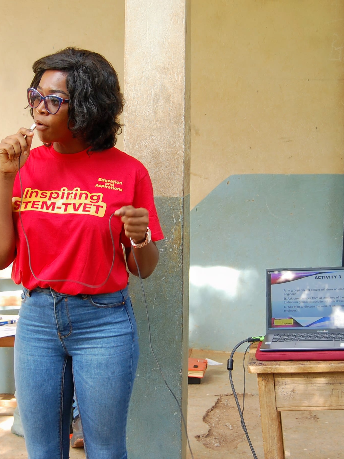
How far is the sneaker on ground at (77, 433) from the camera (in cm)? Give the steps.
Opposite edges: (77, 415), (77, 447)
True size ≈ 17.7 cm
Apparent size = 447 - 415 = 32 px
Focal length ≈ 520 px
Depth = focal length * true size / apparent size = 520 * 17.7 / 32 = 287.6 cm
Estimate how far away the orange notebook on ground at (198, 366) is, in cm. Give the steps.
Opposite edges: (197, 358), (197, 377)
True size ≈ 14.2 cm
Apparent size = 377 - 358 = 19 px
Depth = focal length * true size / apparent size = 520 * 14.2 / 19 = 388.6 cm
